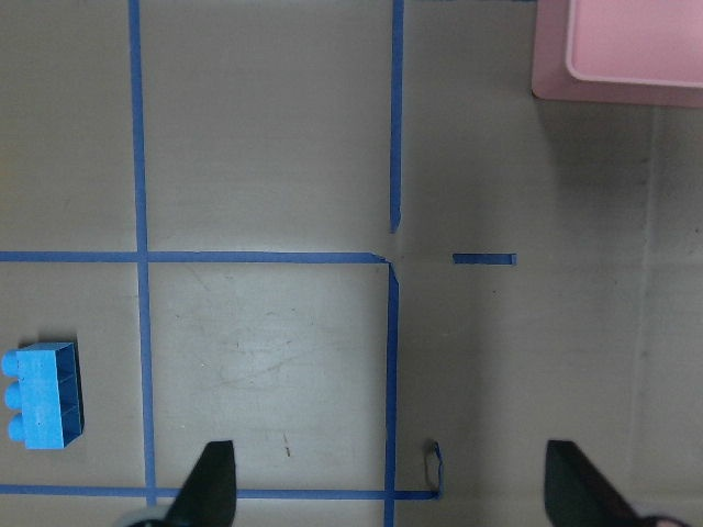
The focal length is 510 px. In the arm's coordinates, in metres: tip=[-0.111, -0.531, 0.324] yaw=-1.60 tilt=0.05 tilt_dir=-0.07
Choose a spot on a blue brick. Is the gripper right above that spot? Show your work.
Blue brick: pixel (44, 393)
Where the gripper would land: (369, 304)
Gap right in the picture: about -0.301 m
Gap up in the picture: about -0.074 m
Picture right, in the arm's axes = (cos(yaw), sin(yaw)) = (cos(-1.60), sin(-1.60)) = (-0.029, -1.000)
Picture up, in the arm's axes = (-sin(yaw), cos(yaw)) = (1.000, -0.029)
Move = gap right * picture right + gap up * picture up = -0.301 * (-0.029, -1.000) + (-0.074) * (1.000, -0.029) = (-0.065, 0.303) m
New position = tip + move = (-0.111, -0.531) + (-0.065, 0.303) = (-0.176, -0.228) m
Distance to move = sqrt((-0.065)^2 + 0.303^2) = 0.310 m
Lined up (within 0.02 m)? 0.310 >= 0.02, so no
